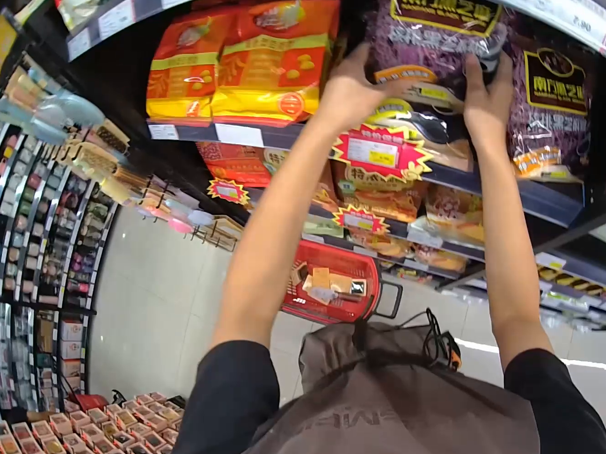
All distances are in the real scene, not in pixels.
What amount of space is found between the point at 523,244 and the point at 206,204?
0.920 m

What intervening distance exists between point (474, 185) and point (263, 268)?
32.0cm

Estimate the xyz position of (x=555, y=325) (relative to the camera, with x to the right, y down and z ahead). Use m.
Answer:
(1.409, 0.541, 1.040)

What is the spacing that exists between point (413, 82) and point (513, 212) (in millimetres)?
210

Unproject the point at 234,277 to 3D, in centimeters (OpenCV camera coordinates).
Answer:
(-7.8, 5.4, 30.6)

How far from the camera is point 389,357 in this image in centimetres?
42.4

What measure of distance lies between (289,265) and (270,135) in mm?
241

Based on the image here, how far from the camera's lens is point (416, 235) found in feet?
2.218

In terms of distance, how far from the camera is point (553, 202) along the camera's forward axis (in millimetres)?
295

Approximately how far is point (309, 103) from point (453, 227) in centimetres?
43.5

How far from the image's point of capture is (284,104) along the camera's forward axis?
40.3cm

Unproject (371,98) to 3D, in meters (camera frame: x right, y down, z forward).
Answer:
(0.076, -0.158, 0.309)

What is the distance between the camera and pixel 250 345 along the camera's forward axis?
280 mm

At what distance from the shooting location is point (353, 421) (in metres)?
0.224

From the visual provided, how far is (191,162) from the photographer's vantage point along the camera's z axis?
0.732 metres

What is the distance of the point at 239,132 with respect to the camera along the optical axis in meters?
0.475

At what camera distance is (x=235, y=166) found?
779mm

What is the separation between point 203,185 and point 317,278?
83.3cm
